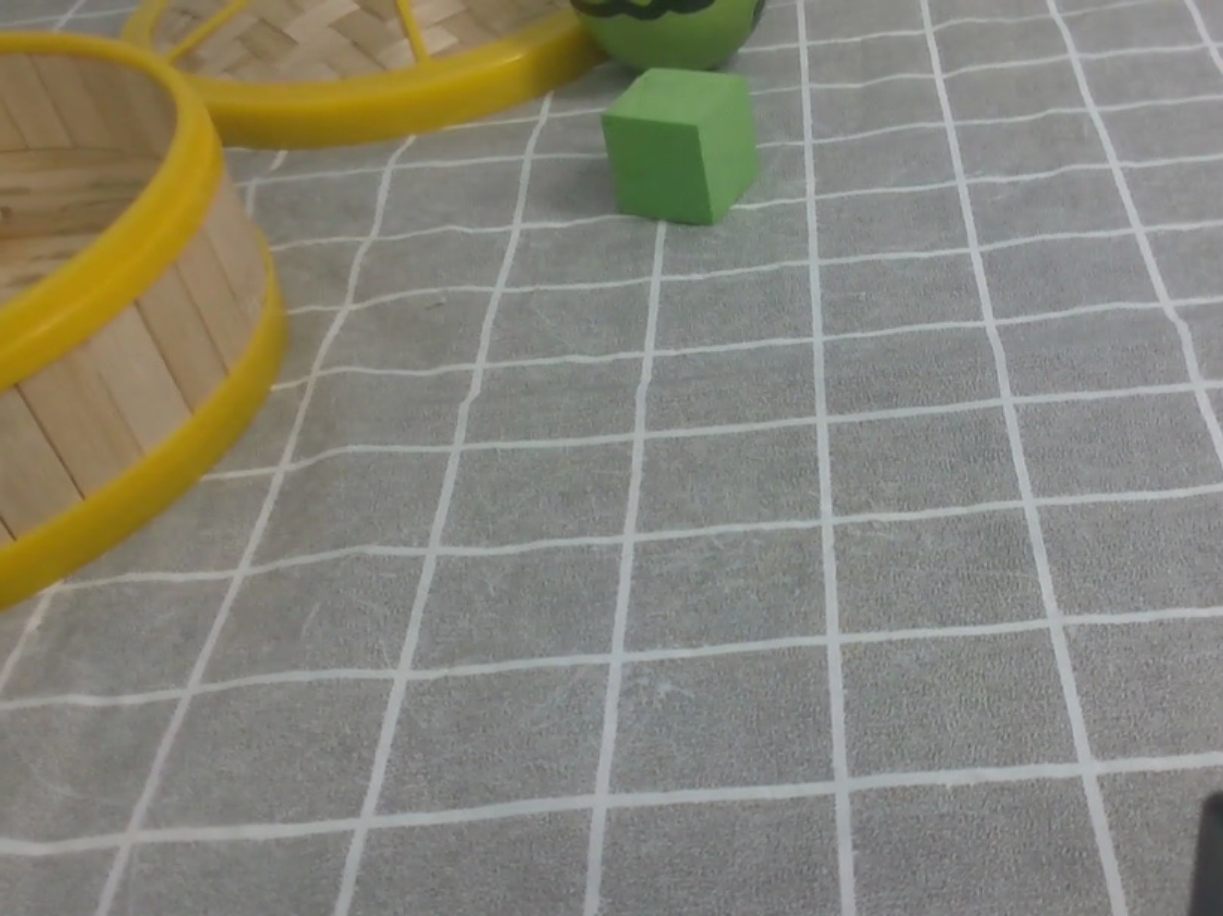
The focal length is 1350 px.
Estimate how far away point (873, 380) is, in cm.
37.4
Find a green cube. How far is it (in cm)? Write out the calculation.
Pixel: (681, 136)
Endpoints: (680, 70), (680, 221)
Size in the image = 221 - 70 = 151 px
True size ≈ 4.9 cm
Distance = focal length * true size / size in the image = 1350 * 4.9 / 151 = 43.8 cm
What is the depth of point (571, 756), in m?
0.29
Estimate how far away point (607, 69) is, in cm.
53.7
